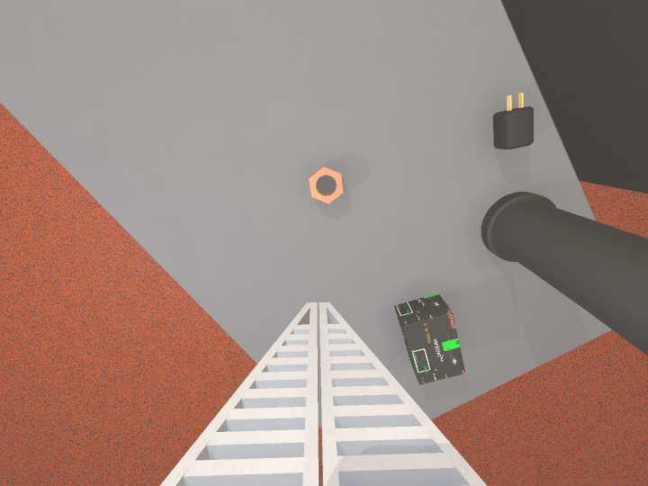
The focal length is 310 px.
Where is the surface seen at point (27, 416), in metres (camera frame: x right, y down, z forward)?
(-1.287, 0.752, 1.329)

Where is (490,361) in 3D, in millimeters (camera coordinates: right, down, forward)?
(259, 185, 478)

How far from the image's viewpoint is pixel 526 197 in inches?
14.60

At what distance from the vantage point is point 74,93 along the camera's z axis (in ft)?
1.14

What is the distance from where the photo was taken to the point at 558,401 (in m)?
1.31

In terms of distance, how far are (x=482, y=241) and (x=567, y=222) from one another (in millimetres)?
118

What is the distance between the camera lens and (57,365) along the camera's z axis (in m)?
1.24

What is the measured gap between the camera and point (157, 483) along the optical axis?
147.7 cm

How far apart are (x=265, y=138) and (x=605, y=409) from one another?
71.55 inches

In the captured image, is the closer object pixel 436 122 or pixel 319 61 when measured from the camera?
pixel 319 61

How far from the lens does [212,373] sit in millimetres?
1253

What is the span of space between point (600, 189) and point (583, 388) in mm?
855

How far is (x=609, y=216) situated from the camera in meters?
1.03

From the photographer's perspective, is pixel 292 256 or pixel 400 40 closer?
pixel 400 40

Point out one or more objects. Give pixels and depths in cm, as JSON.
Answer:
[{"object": "box", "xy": [430, 338], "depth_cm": 40.2}, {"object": "nut", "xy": [329, 194], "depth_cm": 37.1}, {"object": "plug", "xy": [514, 125], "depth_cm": 32.8}]

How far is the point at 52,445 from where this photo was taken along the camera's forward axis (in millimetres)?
1390

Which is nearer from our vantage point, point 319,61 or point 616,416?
point 319,61

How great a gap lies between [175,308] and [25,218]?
0.56m
